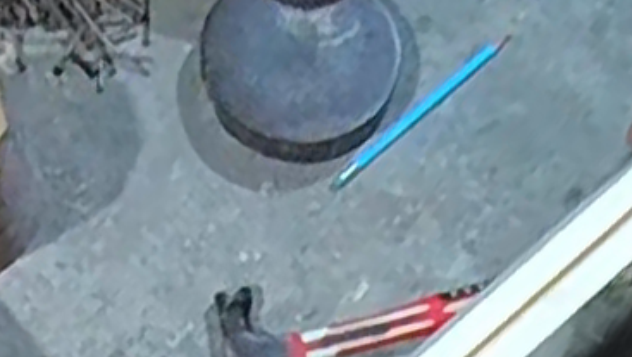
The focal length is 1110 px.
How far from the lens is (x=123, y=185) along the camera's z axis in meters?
0.769

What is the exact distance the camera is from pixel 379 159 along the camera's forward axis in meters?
0.787

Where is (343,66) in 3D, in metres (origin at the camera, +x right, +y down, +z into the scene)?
(0.019, -0.078, 0.769)

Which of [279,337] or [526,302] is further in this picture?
[279,337]

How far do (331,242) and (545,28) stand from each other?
234 millimetres

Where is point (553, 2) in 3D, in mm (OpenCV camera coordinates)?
(179, -133, 842)

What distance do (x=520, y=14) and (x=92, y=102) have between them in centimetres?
32.5

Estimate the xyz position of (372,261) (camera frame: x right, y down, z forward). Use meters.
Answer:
(0.039, 0.057, 0.764)

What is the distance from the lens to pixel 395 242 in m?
0.771

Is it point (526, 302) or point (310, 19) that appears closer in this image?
point (526, 302)

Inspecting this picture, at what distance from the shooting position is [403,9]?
2.734 feet

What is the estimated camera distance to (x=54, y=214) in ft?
2.489

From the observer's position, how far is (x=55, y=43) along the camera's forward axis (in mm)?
799

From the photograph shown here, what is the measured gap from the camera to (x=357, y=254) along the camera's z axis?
76.3 cm

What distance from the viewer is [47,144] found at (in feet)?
2.549

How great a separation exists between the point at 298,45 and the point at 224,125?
3.01 inches

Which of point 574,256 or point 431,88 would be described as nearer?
point 574,256

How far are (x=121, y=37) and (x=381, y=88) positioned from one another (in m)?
0.194

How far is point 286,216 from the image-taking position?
2.521 feet

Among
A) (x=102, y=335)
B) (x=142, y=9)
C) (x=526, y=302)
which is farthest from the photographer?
(x=142, y=9)

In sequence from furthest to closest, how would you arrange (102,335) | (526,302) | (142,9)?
(142,9), (102,335), (526,302)

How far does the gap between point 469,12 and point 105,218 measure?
313 millimetres

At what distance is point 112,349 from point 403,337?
0.191 meters
